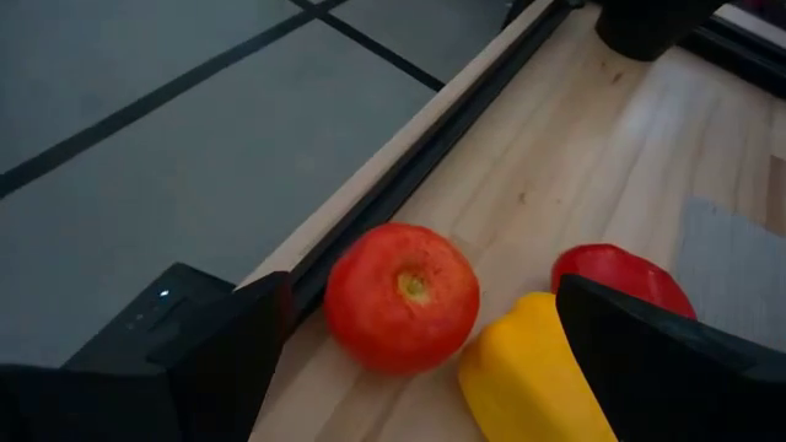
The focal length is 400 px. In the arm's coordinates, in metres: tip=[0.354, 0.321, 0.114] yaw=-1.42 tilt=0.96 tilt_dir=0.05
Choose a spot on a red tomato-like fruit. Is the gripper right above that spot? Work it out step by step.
Red tomato-like fruit: pixel (402, 295)
Where the gripper would land: (396, 362)
Gap right in the picture ≈ 0.000 m
Gap up in the picture ≈ 0.024 m
Picture right, in the arm's axes = (cos(yaw), sin(yaw)) = (cos(-1.42), sin(-1.42)) = (0.150, -0.989)
Picture up, in the arm's axes = (-sin(yaw), cos(yaw)) = (0.989, 0.150)
Move = gap right · picture right + gap up · picture up = 0.000 · (0.150, -0.989) + 0.024 · (0.989, 0.150) = (0.024, 0.004) m
New position = tip + move = (0.354, 0.321) + (0.024, 0.004) = (0.378, 0.325) m
Distance to move = √(0.024² + 0.004²) = 0.024 m
Lined up (within 0.02 m)? 0.024 ≥ 0.02, so no
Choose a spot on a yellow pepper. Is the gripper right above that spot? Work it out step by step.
Yellow pepper: pixel (525, 387)
Where the gripper would land: (396, 362)
Gap right in the picture ≈ 0.051 m
Gap up in the picture ≈ -0.009 m
Picture right, in the arm's axes = (cos(yaw), sin(yaw)) = (cos(-1.42), sin(-1.42)) = (0.150, -0.989)
Picture up, in the arm's axes = (-sin(yaw), cos(yaw)) = (0.989, 0.150)
Move = gap right · picture right + gap up · picture up = 0.051 · (0.150, -0.989) + (-0.009) · (0.989, 0.150) = (-0.001, -0.052) m
New position = tip + move = (0.354, 0.321) + (-0.001, -0.052) = (0.353, 0.269) m
Distance to move = √((-0.001)² + (-0.052)²) = 0.052 m
Lined up (within 0.02 m)? 0.052 ≥ 0.02, so no
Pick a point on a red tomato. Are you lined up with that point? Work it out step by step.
Red tomato: pixel (609, 265)
Where the gripper would land: (396, 362)
Gap right in the picture ≈ 0.115 m
Gap up in the picture ≈ 0.055 m
Picture right, in the arm's axes = (cos(yaw), sin(yaw)) = (cos(-1.42), sin(-1.42)) = (0.150, -0.989)
Picture up, in the arm's axes = (-sin(yaw), cos(yaw)) = (0.989, 0.150)
Move = gap right · picture right + gap up · picture up = 0.115 · (0.150, -0.989) + 0.055 · (0.989, 0.150) = (0.072, -0.105) m
New position = tip + move = (0.354, 0.321) + (0.072, -0.105) = (0.426, 0.216) m
Distance to move = √(0.072² + (-0.105)²) = 0.127 m
Lined up (within 0.02 m)? 0.127 ≥ 0.02, so no
